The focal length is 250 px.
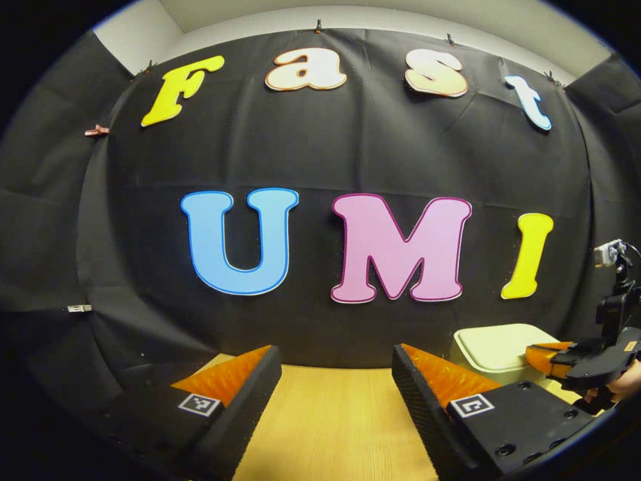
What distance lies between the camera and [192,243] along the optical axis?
0.593 metres

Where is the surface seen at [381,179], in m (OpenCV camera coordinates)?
(0.145, -0.168, 0.547)

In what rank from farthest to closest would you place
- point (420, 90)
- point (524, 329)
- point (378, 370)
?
point (378, 370)
point (420, 90)
point (524, 329)

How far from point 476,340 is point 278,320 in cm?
50.6

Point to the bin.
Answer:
(501, 346)

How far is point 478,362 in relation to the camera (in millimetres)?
280

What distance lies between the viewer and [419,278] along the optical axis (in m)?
0.567

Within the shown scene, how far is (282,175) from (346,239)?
0.777 ft

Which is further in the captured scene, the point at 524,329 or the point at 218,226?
the point at 218,226

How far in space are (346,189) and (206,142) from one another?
0.428 meters

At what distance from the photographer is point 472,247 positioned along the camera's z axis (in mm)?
542

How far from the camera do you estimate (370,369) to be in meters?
0.671

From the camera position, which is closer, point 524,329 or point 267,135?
point 524,329

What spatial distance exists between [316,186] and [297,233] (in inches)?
5.37

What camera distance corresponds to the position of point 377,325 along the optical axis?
1.989 feet

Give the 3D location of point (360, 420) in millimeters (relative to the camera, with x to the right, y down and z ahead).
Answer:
(89, 499, 423)

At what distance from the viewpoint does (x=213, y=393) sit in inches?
3.04

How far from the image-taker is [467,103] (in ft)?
1.668
